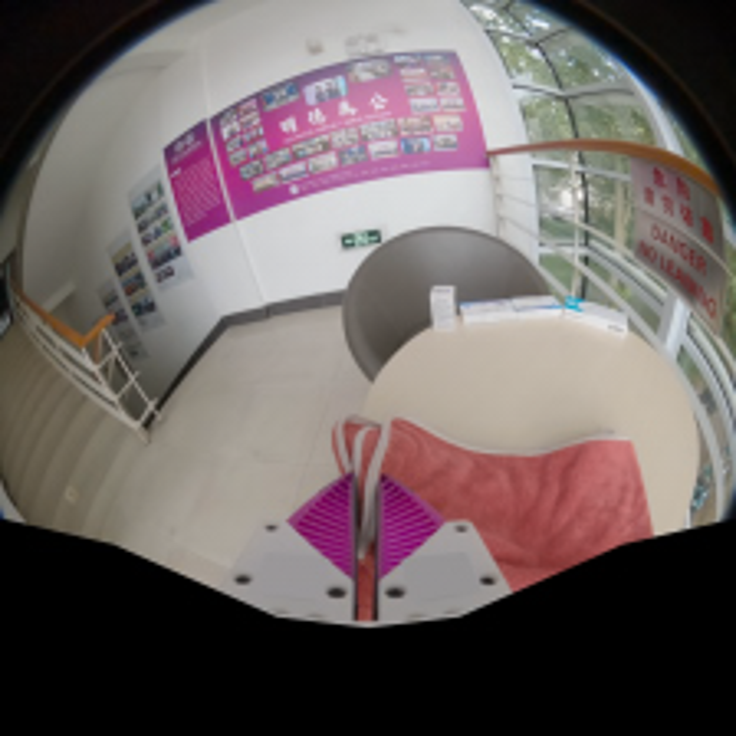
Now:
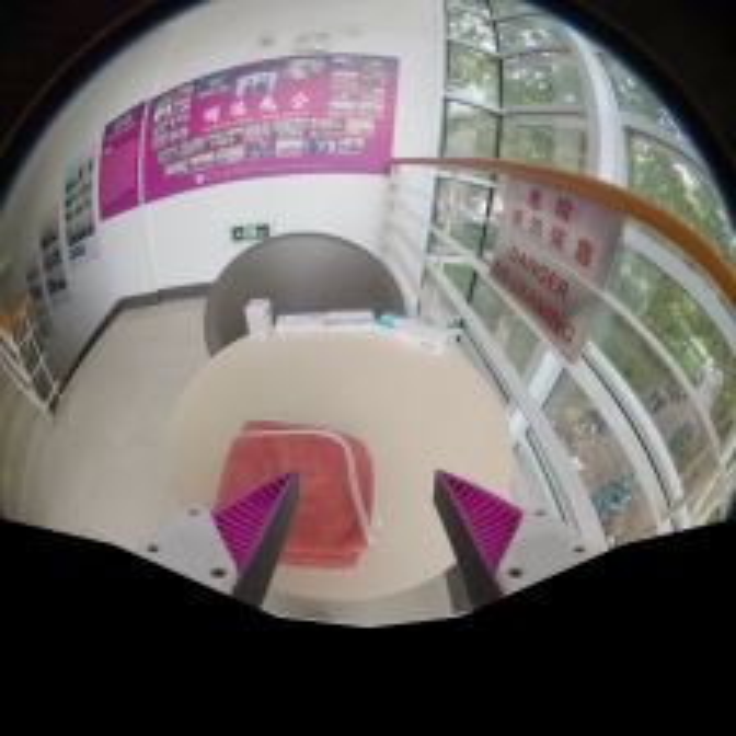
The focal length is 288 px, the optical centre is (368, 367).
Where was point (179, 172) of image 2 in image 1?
[269, 185]
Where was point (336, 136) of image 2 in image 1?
[428, 133]
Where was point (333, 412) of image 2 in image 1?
[564, 403]
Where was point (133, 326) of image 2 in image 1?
[243, 342]
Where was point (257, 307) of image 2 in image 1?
[443, 293]
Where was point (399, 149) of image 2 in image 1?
[491, 140]
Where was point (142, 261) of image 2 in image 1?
[246, 277]
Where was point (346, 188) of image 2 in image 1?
[451, 185]
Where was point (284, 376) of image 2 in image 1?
[495, 368]
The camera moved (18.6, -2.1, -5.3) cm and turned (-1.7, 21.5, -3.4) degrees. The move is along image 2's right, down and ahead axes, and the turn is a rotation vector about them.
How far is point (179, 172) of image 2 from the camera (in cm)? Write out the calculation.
Match in image 1: (269, 185)
Lens distortion: too large to triangulate
Estimated depth ≈ 154.8 cm
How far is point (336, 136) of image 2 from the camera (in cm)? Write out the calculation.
Match in image 1: (428, 133)
Lens distortion: too large to triangulate
Estimated depth ≈ 164.2 cm
